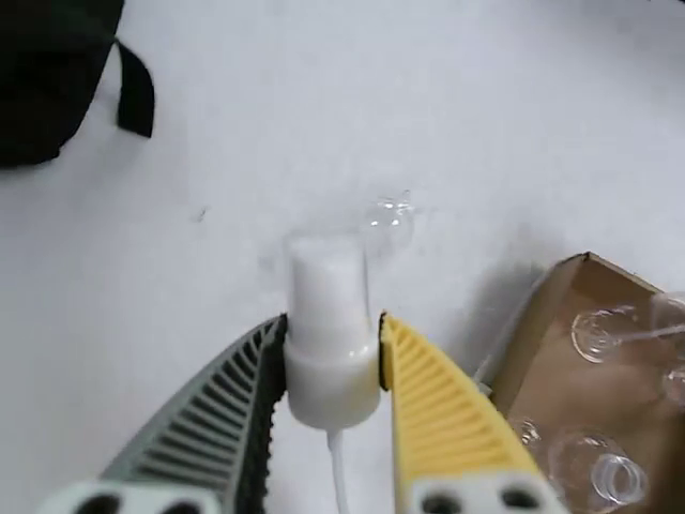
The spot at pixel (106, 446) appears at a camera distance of 29.9 cm.
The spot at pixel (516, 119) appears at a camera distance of 38.0 cm.
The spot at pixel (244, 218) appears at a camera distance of 34.2 cm.
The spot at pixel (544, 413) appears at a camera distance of 32.6 cm.
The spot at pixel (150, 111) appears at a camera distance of 35.3 cm.
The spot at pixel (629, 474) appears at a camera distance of 32.3 cm.
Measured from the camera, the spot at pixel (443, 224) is 35.4 cm away.
